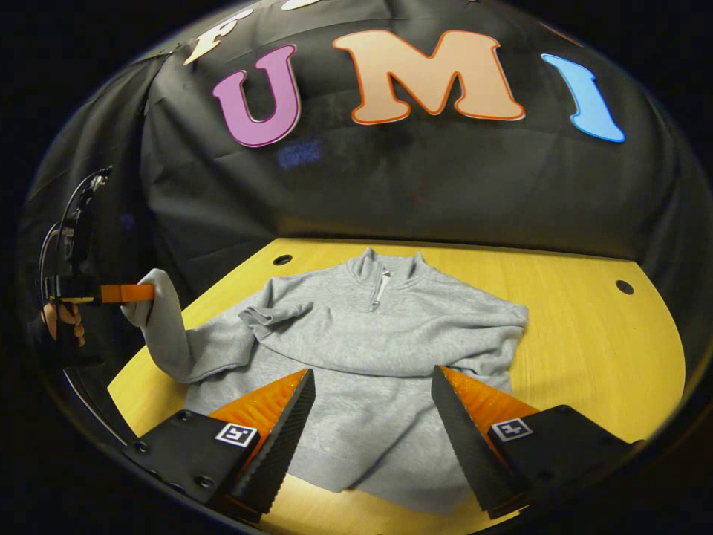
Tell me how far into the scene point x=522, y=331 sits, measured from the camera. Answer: Estimated at 253 mm.
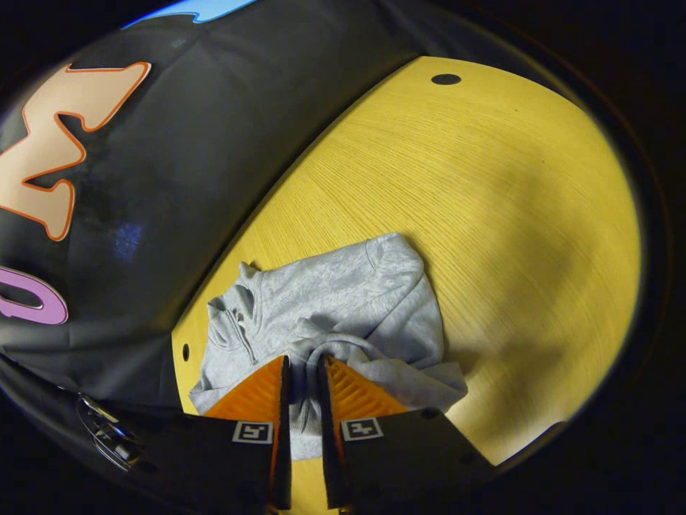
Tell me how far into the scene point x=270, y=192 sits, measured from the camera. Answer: Estimated at 394 mm.
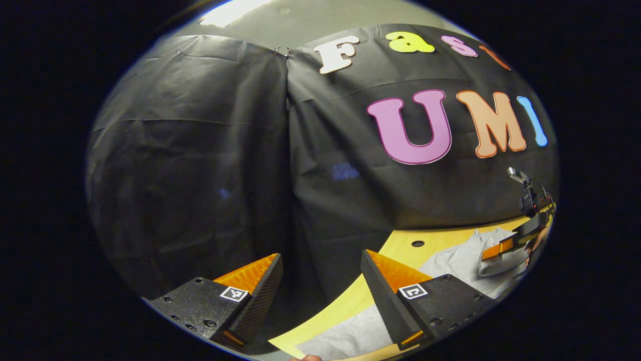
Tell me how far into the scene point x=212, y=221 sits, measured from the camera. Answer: Estimated at 347 mm.
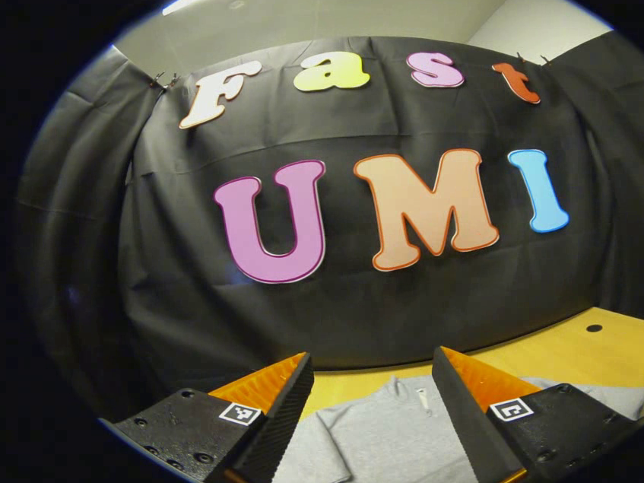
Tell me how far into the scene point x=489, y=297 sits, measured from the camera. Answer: Estimated at 487 mm.
